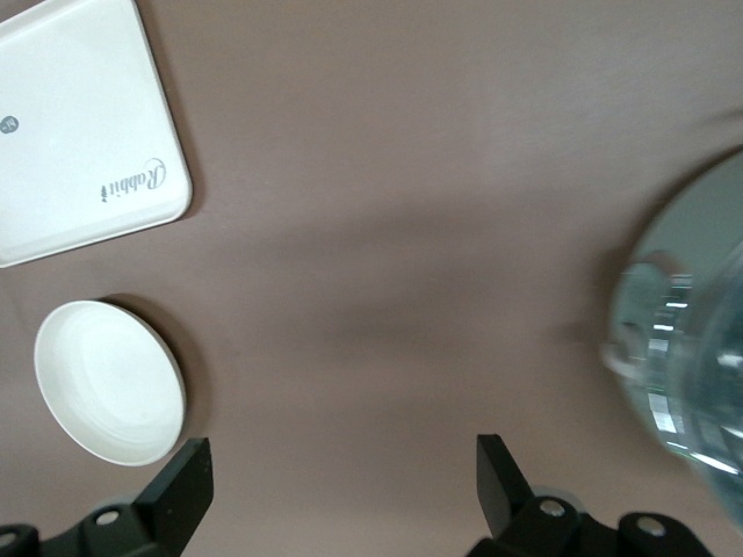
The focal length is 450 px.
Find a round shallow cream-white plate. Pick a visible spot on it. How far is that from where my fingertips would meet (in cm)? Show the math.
Where the fingertips would meet: pixel (344, 443), depth: about 16.4 cm
Round shallow cream-white plate: pixel (109, 380), depth: about 52.4 cm
Ahead = object depth - fingertip depth = 52.4 - 16.4 = 36.0 cm
Right of the fingertips: about -30.1 cm
Down from the fingertips: about 5.8 cm
Straight-line distance = sqrt(ahead^2 + right^2 + down^2) = sqrt(36.0^2 + (-30.1)^2 + 5.8^2) = 47.3 cm
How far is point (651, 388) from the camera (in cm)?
26.1
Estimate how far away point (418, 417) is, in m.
0.43
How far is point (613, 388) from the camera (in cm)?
37.1
